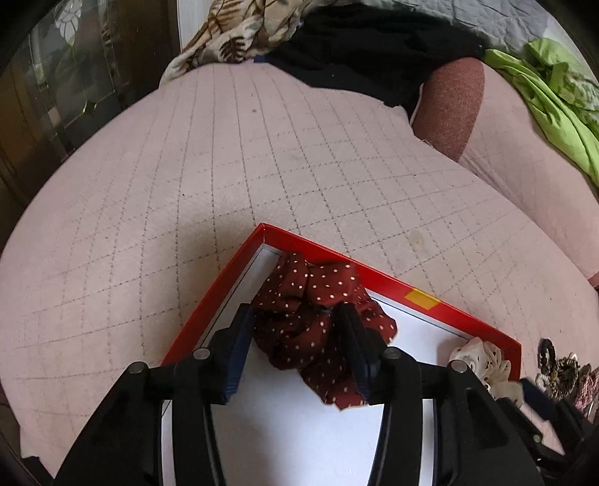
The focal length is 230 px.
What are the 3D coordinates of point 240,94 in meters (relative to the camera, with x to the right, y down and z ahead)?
(-0.095, -0.258, 0.309)

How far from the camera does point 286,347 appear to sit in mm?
109

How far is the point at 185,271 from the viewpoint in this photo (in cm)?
16.1

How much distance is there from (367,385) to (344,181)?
20.4cm

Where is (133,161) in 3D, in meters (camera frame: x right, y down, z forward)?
(-0.213, -0.115, 0.225)

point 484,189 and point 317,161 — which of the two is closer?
point 317,161

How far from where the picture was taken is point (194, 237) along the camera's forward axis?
0.581 ft

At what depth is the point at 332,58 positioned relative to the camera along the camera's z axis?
0.325m

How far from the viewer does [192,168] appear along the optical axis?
219 mm

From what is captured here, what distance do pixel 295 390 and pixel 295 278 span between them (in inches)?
2.74

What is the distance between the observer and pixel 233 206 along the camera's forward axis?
19.7 cm

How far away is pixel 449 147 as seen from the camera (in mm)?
321

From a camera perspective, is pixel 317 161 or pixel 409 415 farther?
pixel 317 161

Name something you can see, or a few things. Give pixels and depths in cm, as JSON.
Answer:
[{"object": "pink quilted bed", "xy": [262, 168], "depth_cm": 22.6}, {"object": "dark red polka-dot scrunchie", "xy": [300, 299], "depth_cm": 12.7}]

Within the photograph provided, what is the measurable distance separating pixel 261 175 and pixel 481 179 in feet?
1.317

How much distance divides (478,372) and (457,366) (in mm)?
93

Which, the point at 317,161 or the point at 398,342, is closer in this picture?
the point at 398,342

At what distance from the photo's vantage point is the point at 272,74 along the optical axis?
0.349 m
